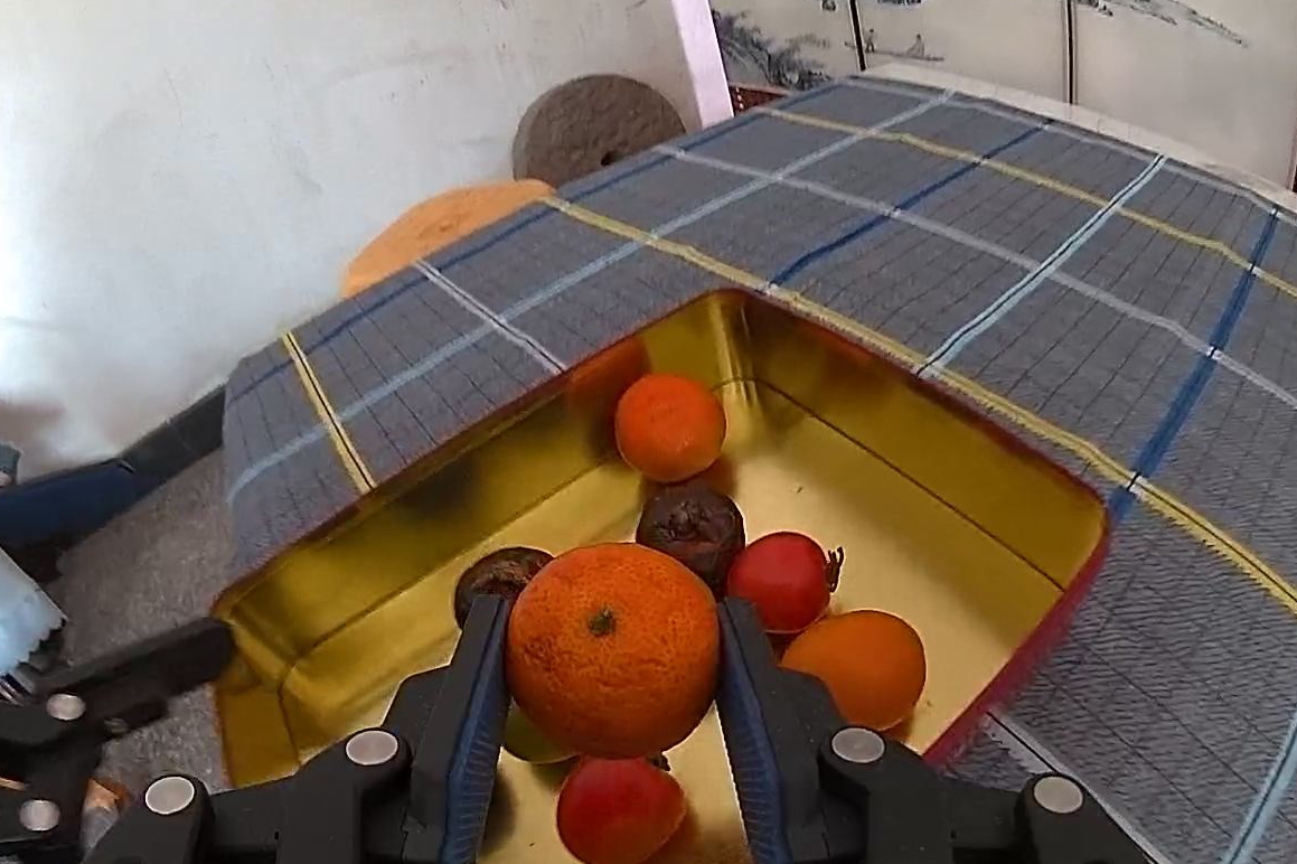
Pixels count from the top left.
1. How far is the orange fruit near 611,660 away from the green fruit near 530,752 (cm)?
Close to 10.0 cm.
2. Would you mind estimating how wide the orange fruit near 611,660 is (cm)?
Around 3.4 cm, I'd say.
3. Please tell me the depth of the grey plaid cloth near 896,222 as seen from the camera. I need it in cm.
It's roughly 36.5 cm from the lens.
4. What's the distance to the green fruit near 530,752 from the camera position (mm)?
Maybe 181 mm.
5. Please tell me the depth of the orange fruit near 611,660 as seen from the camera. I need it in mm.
It's about 100 mm away.
